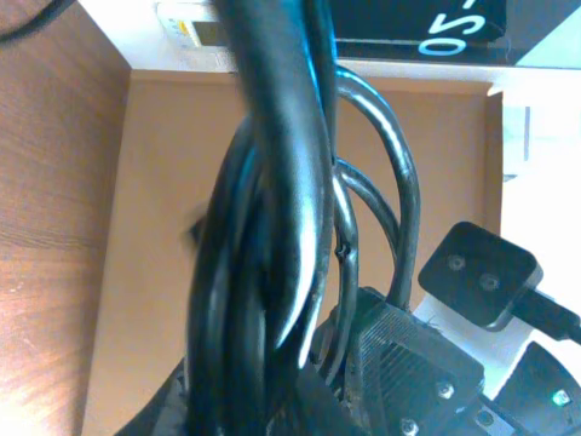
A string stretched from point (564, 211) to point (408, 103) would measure one hundred forty-five centimetres.
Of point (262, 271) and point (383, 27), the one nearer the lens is point (262, 271).
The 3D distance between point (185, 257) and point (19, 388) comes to thirty-seven centimetres.
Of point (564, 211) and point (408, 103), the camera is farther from point (564, 211).
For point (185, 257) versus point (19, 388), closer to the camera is point (19, 388).
